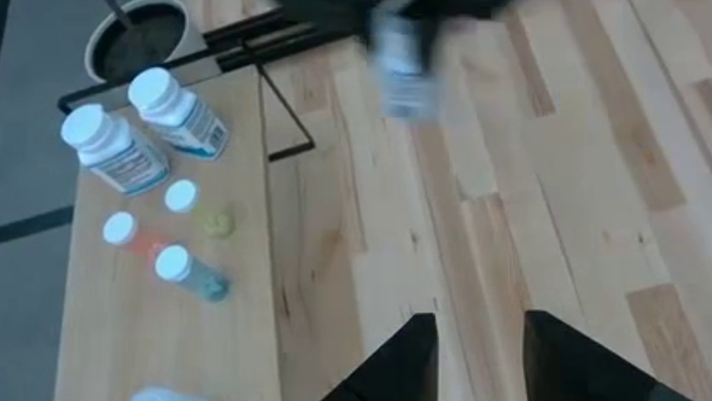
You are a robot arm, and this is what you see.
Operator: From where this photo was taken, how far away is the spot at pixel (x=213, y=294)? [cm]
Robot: 46.3 cm
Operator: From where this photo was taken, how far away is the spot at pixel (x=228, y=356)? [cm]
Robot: 44.5 cm
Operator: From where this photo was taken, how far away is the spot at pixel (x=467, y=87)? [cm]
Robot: 68.3 cm
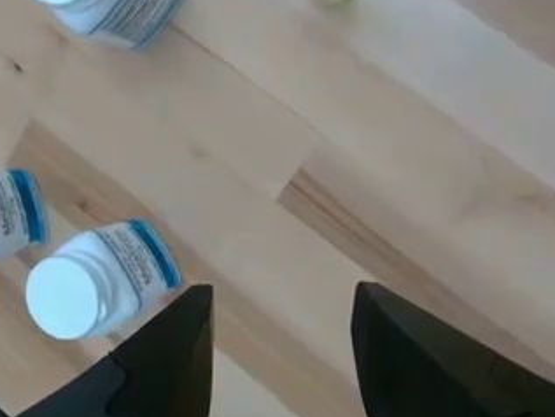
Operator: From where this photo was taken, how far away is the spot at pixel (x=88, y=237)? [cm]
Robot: 27.2 cm
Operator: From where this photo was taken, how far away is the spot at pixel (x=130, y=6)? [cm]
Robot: 26.7 cm
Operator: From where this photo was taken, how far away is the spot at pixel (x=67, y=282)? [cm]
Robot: 25.1 cm
